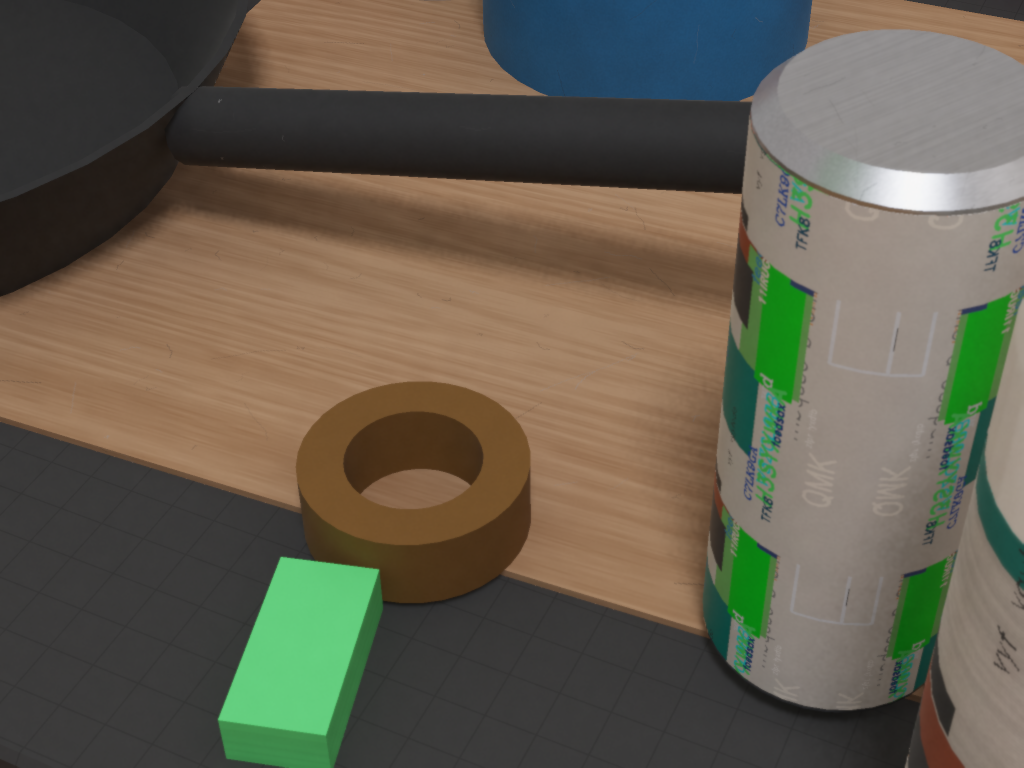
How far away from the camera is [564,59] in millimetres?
510

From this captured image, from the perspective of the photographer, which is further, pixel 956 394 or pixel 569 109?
pixel 569 109

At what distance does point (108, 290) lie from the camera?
45.0 centimetres

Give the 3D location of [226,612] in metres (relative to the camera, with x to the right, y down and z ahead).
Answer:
(-0.064, 0.051, 0.364)

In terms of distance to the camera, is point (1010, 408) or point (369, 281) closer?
point (1010, 408)

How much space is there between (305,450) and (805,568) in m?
0.123

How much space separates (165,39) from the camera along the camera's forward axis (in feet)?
1.760

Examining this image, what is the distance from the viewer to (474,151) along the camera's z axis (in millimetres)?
404

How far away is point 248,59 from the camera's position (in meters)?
0.542

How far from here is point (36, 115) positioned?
1.674 feet

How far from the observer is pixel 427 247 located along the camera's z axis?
1.517 ft

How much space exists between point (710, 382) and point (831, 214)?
0.532 feet

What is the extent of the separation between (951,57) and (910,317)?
1.88 inches

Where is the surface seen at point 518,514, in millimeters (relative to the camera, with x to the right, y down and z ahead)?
(1, 29, 365)

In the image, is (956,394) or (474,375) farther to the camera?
(474,375)

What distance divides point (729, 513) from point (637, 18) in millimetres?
220

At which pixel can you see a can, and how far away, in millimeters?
(862, 358), 272 millimeters

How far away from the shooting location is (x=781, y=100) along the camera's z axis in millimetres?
268
